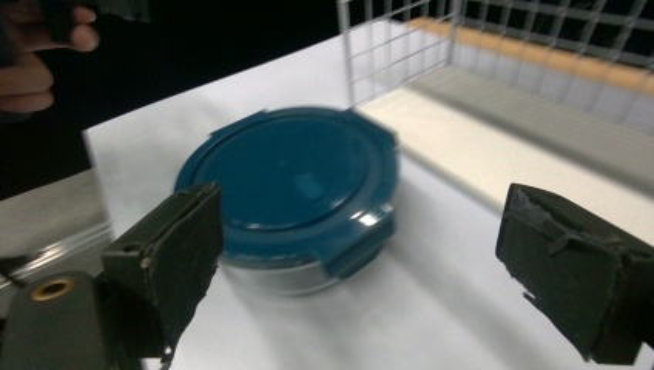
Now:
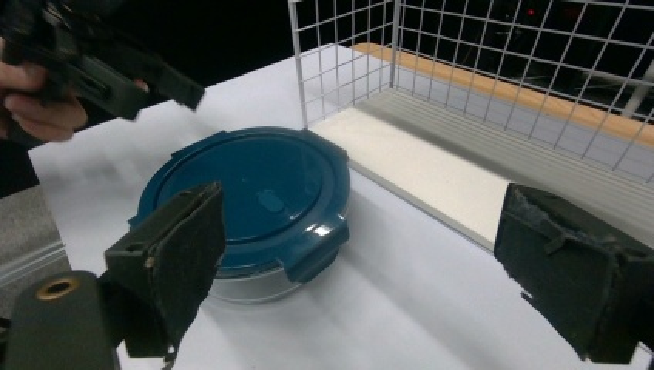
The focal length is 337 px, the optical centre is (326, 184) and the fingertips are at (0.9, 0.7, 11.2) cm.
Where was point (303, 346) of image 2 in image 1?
[338, 345]
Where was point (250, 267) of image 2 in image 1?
[285, 259]
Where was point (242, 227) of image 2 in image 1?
[280, 214]
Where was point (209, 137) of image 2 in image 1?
[248, 117]
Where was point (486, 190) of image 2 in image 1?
[559, 180]
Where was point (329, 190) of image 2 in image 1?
[375, 176]
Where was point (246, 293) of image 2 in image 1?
[282, 285]
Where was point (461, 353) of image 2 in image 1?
out of view
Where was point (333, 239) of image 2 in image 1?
[376, 234]
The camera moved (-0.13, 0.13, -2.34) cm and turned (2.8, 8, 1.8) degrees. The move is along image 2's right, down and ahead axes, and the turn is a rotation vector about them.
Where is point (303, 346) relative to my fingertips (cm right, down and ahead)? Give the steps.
Match in image 1: (338, 345)
Lens distortion: small
Corrected for the turn = (338, 345) rotated by (-2.8, -8, -1.8) degrees = (296, 367)
Disparity in y = 367 - 346 = 21 px
Pixels from centre = 367 - 184 = 183 px
Depth = (focal length * move down - pixels from centre * move ahead) / disparity = (337 * 0.13 - 183 * (-2.34)) / 21 = (43.81 - (-428.22)) / 21 = 472.03 / 21 = 22.5 cm
Right of the camera = (x - centre x) * depth / focal length = (303 - 326) * 22.5 / 337 = -1.5 cm
Down from the camera = (y - centre y) * depth / focal length = (346 - 184) * 22.5 / 337 = 10.8 cm
From the fingertips = (right, down, depth) - fingertips = (-1.5, 10.8, 22.5) - (0.9, 0.7, 11.2) = (-2.4, 10.1, 11.3) cm
If I closed now, would that point be between the fingertips? no
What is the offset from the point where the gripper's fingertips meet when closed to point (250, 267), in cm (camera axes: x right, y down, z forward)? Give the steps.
Match in image 1: (285, 259)
Lens distortion: small
Corrected for the turn = (285, 259) rotated by (-2.8, -8, -1.8) degrees = (238, 281)
Disparity in y = 281 - 267 = 14 px
Pixels from centre = 281 - 184 = 97 px
Depth = (focal length * move down - pixels from centre * move ahead) / disparity = (337 * 0.13 - 97 * (-2.34)) / 14 = (43.81 - (-226.98)) / 14 = 270.79 / 14 = 19.3 cm
Right of the camera = (x - centre x) * depth / focal length = (250 - 326) * 19.3 / 337 = -4.4 cm
Down from the camera = (y - centre y) * depth / focal length = (267 - 184) * 19.3 / 337 = 4.8 cm
From the fingertips = (right, down, depth) - fingertips = (-4.4, 4.8, 19.3) - (0.9, 0.7, 11.2) = (-5.3, 4.1, 8.1) cm
If I closed now, would that point be between the fingertips? no
